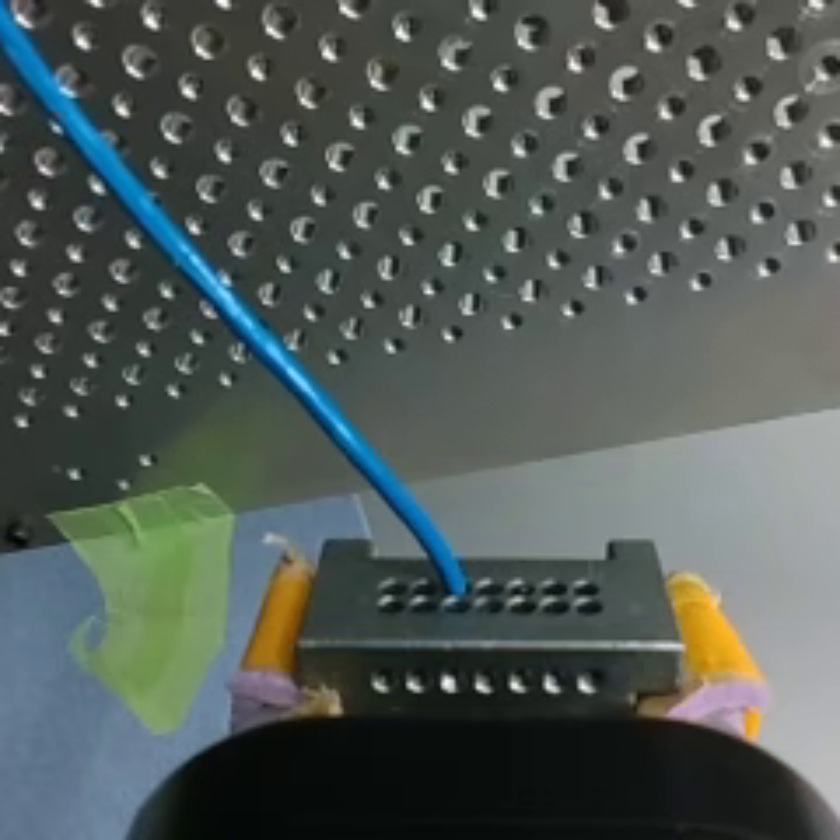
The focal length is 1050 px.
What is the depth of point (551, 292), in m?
0.328
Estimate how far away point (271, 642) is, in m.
0.116
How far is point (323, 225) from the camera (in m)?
0.312
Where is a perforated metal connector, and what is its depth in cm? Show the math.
Pixel: (558, 642)
Opposite edges: (306, 628), (673, 628)
Size in pixels = 673 - 306 = 367 px
True size ≈ 3.9 cm
Distance from the camera = focal length * true size / size in pixels = 1050 * 3.9 / 367 = 11.2 cm
